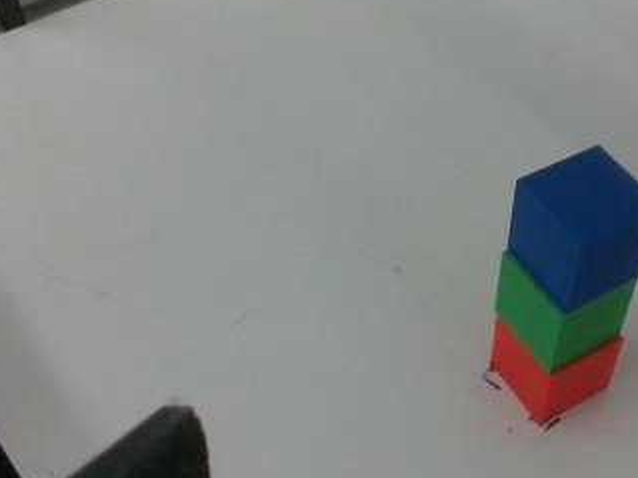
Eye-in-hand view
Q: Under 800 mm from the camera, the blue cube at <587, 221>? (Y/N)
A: Y
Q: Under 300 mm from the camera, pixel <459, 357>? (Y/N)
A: N
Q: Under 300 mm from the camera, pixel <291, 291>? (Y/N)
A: N
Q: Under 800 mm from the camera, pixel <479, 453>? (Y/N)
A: Y
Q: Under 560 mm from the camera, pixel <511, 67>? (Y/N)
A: N
